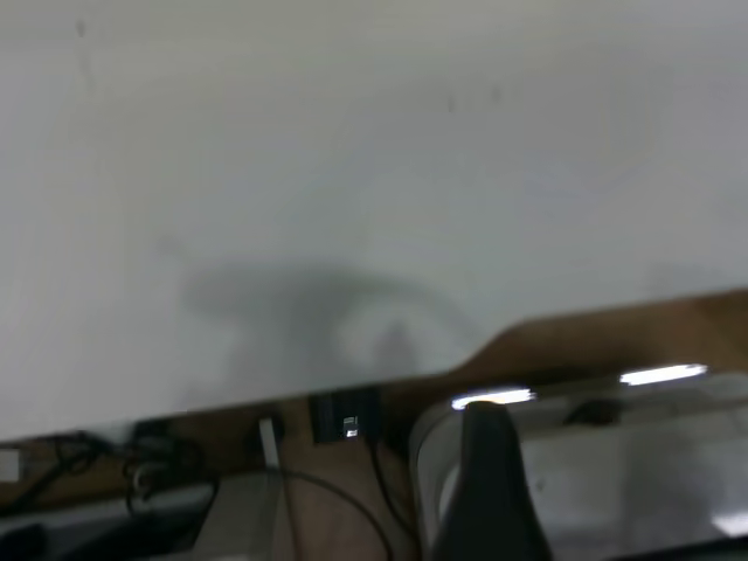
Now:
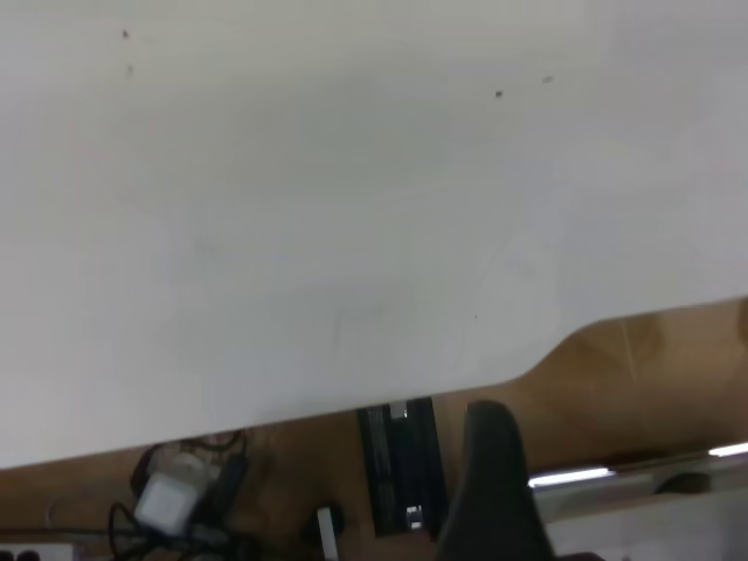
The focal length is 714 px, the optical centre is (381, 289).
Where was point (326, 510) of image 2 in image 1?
[268, 420]
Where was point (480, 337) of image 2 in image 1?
[419, 330]
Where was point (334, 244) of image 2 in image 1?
[285, 240]
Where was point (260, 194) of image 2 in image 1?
[212, 188]
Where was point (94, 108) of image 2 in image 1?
[42, 93]
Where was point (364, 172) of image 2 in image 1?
[314, 170]
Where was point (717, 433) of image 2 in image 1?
[632, 354]
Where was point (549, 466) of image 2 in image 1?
[477, 383]
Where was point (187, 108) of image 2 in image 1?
[138, 97]
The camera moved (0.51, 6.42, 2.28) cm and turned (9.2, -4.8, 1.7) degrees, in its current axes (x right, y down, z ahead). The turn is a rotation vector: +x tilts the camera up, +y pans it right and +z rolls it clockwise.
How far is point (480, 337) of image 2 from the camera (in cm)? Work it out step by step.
Match in image 1: (419, 330)
Lens distortion: small
Corrected for the turn = (419, 330) rotated by (-9.2, 4.8, -1.7) degrees = (484, 446)
Shift in y = 446 - 337 = 109 px
Pixels from centre = 446 - 289 = 157 px
Depth = (focal length * move down - pixels from centre * move ahead) / shift = (714 * 6.42 - 157 * 2.28) / 109 = (4583.88 - 357.96) / 109 = 4225.92 / 109 = 38.8 cm
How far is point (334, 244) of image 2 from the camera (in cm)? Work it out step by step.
Match in image 1: (285, 240)
Lens distortion: small
Corrected for the turn = (285, 240) rotated by (-9.2, 4.8, -1.7) degrees = (346, 357)
Shift in y = 357 - 244 = 113 px
Pixels from centre = 357 - 289 = 68 px
Depth = (focal length * move down - pixels from centre * move ahead) / shift = (714 * 6.42 - 68 * 2.28) / 113 = (4583.88 - 155.04) / 113 = 4428.84 / 113 = 39.2 cm
